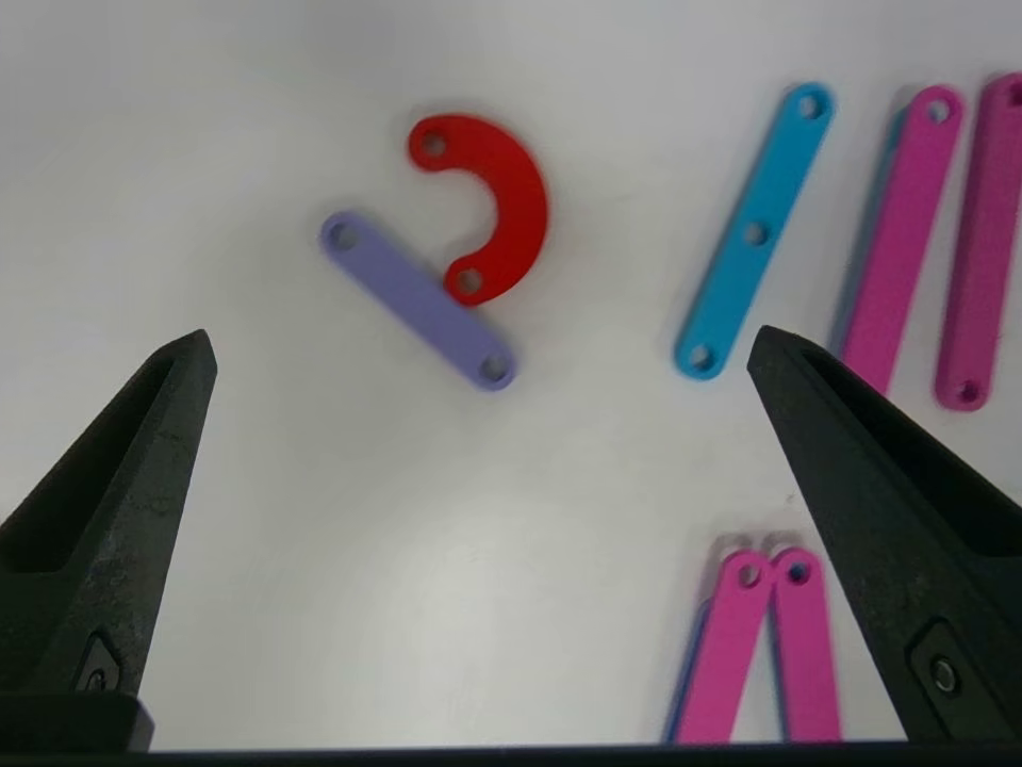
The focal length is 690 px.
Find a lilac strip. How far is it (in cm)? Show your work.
Pixel: (418, 302)
Edge pixels: (326, 219), (512, 379)
Size in pixels = √((512 − 326)² + (379 − 219)²) = 245 px
Actual size ≈ 8.8 cm
Distance from the camera = focal length × actual size ÷ size in pixels = 690 × 8.8 ÷ 245 = 24.8 cm
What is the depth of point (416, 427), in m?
0.257
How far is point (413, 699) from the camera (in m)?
0.263
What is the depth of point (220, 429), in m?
0.253
